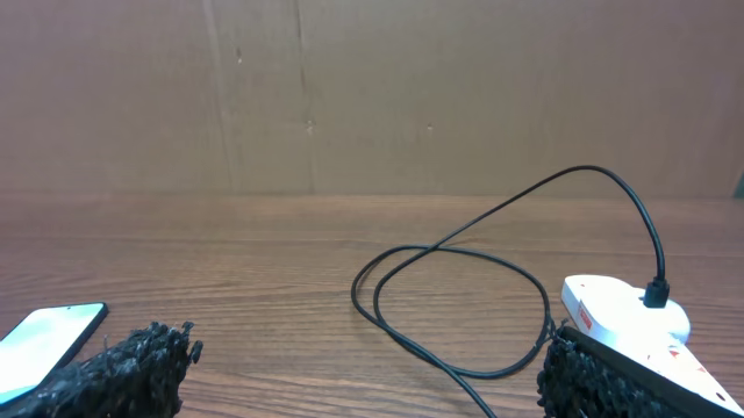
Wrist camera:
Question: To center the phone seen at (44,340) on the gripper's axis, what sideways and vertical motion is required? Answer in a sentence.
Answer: The alignment correction needed for the phone seen at (44,340) in the end effector's frame is 29.0 centimeters to the left and 17.5 centimeters down.

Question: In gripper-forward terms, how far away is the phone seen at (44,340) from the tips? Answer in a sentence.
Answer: Counting only the direction the gripper points, the phone seen at (44,340) is ahead of the jaw tips by 18.0 centimeters.

